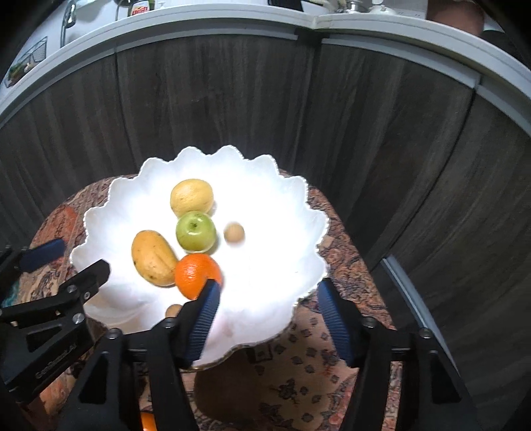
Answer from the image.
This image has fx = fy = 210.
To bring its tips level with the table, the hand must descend 0.087 m.
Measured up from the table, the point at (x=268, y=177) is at 0.052 m.
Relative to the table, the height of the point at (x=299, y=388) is 0.000 m.
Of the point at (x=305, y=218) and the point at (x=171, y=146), the point at (x=171, y=146) is lower.
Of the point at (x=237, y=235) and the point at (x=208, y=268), the point at (x=237, y=235) is lower.
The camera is 0.207 m above the table.
